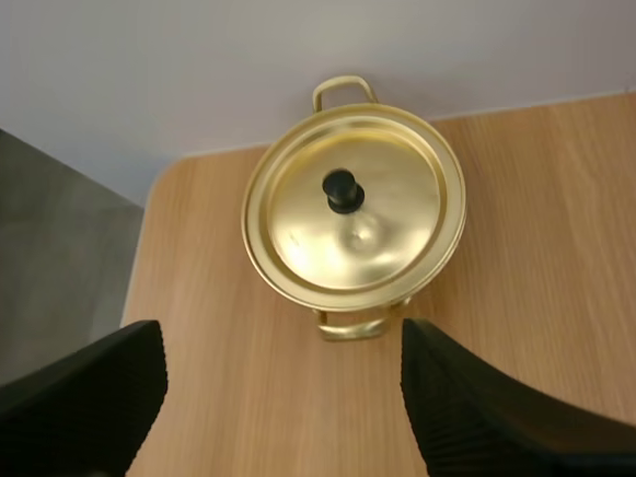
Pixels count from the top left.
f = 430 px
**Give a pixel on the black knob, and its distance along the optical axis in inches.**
343,189, 11.6 in

